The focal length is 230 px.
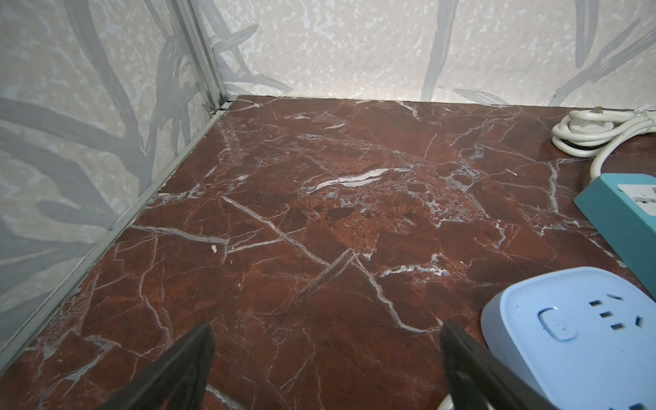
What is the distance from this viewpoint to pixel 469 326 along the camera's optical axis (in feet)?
0.532

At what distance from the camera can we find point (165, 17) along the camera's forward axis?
34.2 cm

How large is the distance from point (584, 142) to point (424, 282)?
269mm

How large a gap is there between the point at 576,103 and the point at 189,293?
598mm

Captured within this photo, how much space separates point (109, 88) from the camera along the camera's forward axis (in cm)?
27.9

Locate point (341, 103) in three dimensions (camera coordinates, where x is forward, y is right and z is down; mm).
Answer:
(381, 23, -156)

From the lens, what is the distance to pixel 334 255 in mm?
201

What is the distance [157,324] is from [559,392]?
24.9 cm

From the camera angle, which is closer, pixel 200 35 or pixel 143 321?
pixel 143 321

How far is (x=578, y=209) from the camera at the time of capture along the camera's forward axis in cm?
22.5

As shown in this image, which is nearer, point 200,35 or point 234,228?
point 234,228

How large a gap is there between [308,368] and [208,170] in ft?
0.769

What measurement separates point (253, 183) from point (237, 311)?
135 mm

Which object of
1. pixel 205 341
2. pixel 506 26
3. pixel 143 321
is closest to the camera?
pixel 205 341

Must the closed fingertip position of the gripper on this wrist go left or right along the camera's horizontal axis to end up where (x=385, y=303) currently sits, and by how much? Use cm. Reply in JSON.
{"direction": "right", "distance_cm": 4.5}

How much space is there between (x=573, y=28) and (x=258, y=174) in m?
0.470

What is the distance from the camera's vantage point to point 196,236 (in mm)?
220

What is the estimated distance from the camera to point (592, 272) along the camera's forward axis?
0.155m

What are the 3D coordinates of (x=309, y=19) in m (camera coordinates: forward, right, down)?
(0.358, -0.027, -0.269)

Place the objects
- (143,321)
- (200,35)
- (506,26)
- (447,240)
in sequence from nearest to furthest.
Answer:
(143,321) < (447,240) < (506,26) < (200,35)

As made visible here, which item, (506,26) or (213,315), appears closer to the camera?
(213,315)

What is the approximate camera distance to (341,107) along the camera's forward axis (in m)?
0.372

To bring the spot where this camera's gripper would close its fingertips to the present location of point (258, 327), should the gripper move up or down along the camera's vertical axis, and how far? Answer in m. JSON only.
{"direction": "down", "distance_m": 0.033}

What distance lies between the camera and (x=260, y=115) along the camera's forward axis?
0.366 metres

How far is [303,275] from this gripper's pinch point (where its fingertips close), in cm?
9.8

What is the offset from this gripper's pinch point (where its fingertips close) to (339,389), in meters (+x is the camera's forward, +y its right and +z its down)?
(0.048, 0.008, 0.056)

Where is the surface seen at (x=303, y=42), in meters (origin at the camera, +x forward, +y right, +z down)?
(0.381, -0.038, -0.249)
